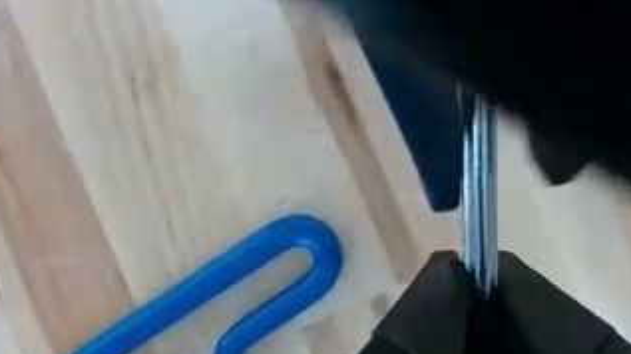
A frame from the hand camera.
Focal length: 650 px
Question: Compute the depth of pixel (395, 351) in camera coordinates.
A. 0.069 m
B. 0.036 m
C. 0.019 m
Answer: A. 0.069 m

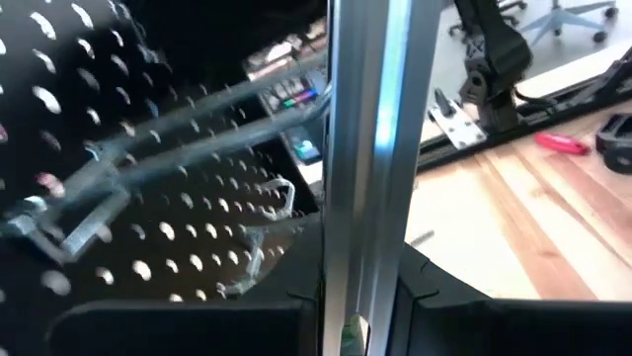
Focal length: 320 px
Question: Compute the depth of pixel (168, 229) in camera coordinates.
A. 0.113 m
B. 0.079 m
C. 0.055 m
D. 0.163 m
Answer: D. 0.163 m

